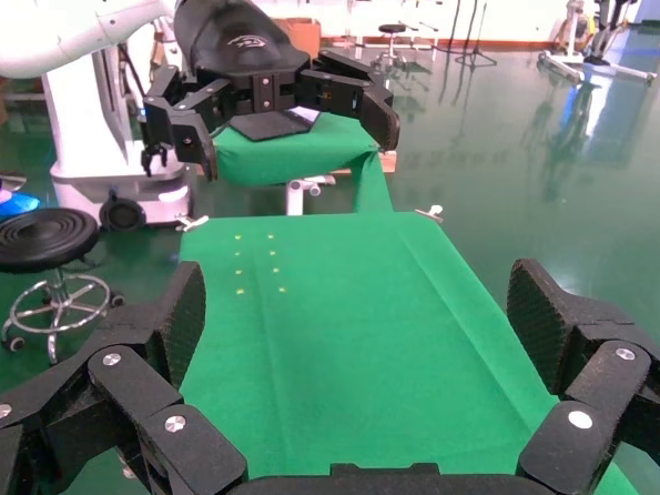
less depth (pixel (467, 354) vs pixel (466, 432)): pixel (466, 432)
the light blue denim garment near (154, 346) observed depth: not in view
